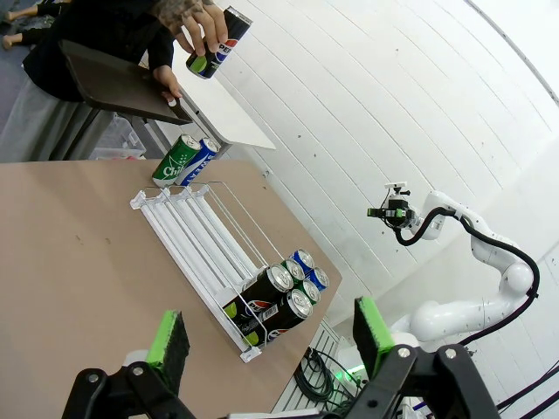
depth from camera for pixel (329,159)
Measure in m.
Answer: 2.133m
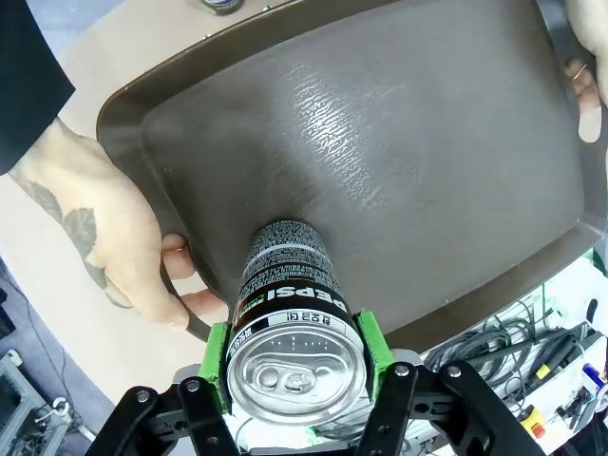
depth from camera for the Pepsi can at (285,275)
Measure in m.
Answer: 0.166m
